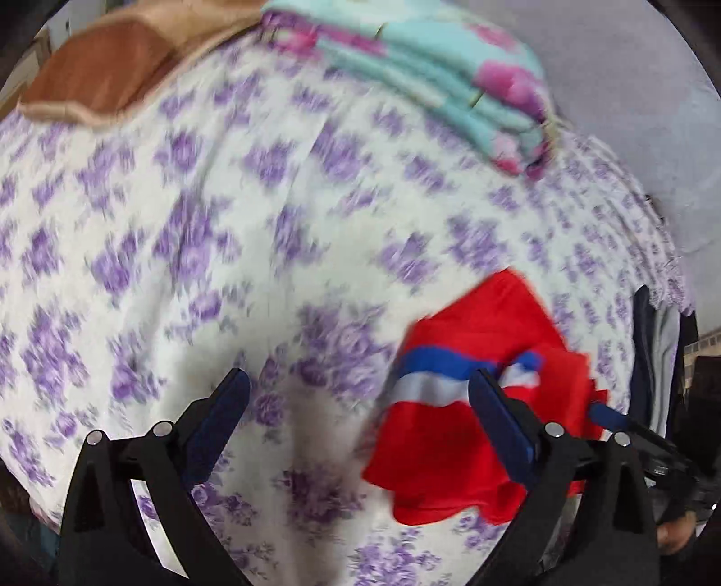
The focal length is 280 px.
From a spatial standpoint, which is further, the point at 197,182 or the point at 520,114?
the point at 520,114

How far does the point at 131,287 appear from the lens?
13.4cm

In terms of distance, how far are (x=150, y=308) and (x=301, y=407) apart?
0.112 m

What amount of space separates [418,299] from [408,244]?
4.4 centimetres

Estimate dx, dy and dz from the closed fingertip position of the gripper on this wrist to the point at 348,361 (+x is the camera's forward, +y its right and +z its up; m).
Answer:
(0.043, -0.006, -0.005)

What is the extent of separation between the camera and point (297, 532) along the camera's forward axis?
0.125 metres

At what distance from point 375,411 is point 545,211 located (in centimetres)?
35.8

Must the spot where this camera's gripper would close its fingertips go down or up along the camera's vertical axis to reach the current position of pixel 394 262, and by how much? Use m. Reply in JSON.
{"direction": "up", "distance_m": 0.062}

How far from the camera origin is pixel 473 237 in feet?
0.786

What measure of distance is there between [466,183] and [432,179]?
1.81 inches

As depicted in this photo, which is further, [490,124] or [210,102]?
[490,124]

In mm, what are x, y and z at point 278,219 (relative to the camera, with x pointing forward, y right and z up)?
(184, -56, 55)

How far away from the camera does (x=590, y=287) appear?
1.039ft

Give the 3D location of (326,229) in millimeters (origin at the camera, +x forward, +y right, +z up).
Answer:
(195, -23, 50)

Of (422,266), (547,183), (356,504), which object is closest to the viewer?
(356,504)

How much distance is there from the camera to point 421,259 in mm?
215

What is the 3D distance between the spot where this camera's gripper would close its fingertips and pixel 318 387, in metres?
0.045

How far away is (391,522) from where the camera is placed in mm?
144

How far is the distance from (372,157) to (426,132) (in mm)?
97

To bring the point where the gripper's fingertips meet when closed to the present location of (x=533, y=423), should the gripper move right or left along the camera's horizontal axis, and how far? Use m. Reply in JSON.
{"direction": "right", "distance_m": 0.057}

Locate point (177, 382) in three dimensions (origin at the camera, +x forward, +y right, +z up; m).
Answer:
(0.133, -0.107, -0.049)

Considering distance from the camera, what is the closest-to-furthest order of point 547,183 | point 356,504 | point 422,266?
point 356,504, point 422,266, point 547,183

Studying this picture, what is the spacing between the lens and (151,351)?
0.426 feet

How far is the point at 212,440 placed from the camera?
0.233 ft

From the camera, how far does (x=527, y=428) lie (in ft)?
0.224
